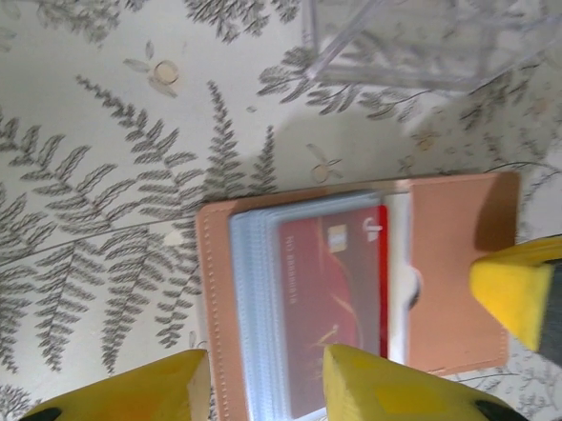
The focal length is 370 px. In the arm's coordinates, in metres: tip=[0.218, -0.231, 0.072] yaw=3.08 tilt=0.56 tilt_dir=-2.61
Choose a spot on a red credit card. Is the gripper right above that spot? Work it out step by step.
Red credit card: pixel (328, 287)
Going straight down, the gripper lands at: (201, 302)
Gap right in the picture ≈ 0.050 m
Gap up in the picture ≈ 0.002 m
Picture right, in the arm's axes = (cos(yaw), sin(yaw)) = (cos(3.08), sin(3.08)) = (-0.998, 0.062)
Picture up, in the arm's axes = (-sin(yaw), cos(yaw)) = (-0.062, -0.998)
Move = gap right × picture right + gap up × picture up = 0.050 × (-0.998, 0.062) + 0.002 × (-0.062, -0.998) = (-0.050, 0.001) m
Goal = tip + move = (0.218, -0.231) + (-0.050, 0.001) = (0.168, -0.230) m
Length of the move = √((-0.050)² + 0.001²) = 0.050 m
Lined up (within 0.02 m)? 0.050 ≥ 0.02, so no
